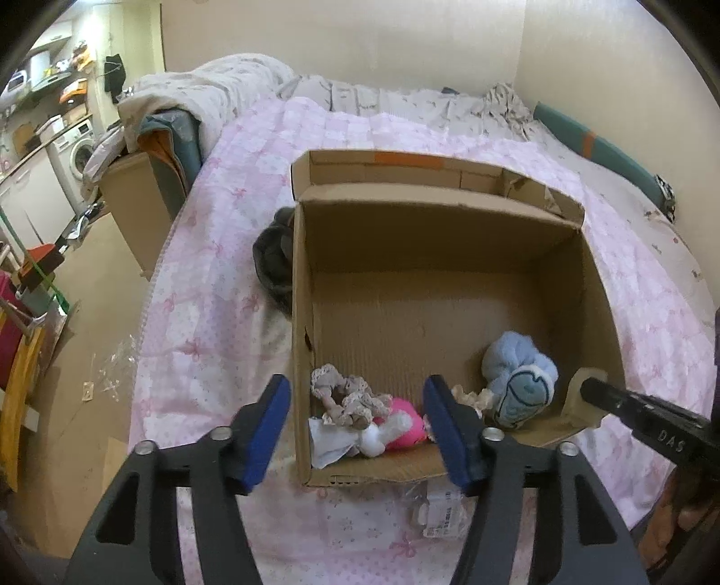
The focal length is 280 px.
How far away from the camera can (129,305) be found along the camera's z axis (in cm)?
88.3

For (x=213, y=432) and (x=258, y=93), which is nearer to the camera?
(x=213, y=432)

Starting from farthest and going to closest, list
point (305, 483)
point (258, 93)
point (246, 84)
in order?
point (258, 93) > point (246, 84) > point (305, 483)

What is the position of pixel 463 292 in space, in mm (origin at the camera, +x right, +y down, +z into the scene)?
(115, -14, 286)

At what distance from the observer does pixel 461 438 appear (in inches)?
2.90

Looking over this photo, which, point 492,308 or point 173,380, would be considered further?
point 492,308

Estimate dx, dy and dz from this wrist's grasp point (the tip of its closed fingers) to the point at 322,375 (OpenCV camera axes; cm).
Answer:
(-2.5, 1.7, 7.1)

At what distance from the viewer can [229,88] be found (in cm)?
45.9

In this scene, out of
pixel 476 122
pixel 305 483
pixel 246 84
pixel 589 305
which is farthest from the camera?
pixel 476 122

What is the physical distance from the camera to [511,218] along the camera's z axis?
0.682ft

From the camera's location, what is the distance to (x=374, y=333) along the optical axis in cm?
26.1

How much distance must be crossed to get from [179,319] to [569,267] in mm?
439

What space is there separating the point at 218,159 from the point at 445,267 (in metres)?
0.409

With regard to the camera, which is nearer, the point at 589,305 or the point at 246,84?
the point at 589,305

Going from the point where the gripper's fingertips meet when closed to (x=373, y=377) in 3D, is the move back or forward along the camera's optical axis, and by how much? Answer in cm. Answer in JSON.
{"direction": "forward", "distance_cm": 11.3}

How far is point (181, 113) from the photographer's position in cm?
29.5

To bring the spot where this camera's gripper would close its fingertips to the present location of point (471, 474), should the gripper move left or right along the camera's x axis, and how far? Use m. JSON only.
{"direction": "right", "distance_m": 0.032}

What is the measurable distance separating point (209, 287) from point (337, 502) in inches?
9.88

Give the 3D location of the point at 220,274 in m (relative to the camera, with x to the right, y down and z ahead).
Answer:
(-0.160, -0.037, 0.296)

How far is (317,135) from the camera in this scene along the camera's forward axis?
59.8cm

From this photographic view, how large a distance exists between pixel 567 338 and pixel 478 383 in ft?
0.408

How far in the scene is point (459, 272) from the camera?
29.5 cm

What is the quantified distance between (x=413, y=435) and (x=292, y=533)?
12.4cm

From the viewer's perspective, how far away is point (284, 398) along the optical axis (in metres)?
0.106

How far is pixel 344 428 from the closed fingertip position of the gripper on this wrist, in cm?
6.6

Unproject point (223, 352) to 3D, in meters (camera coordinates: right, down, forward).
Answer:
(-0.133, 0.046, 0.252)

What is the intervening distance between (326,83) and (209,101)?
678 millimetres
